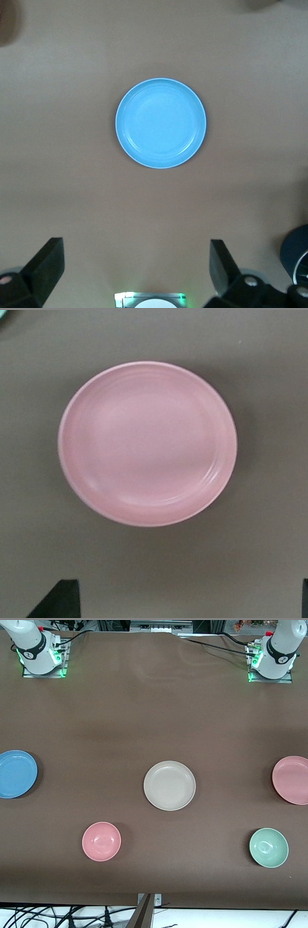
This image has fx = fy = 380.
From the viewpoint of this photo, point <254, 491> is 0.47 m away.
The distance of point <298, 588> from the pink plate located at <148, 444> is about 0.31 m.
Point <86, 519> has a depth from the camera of 0.50 m.
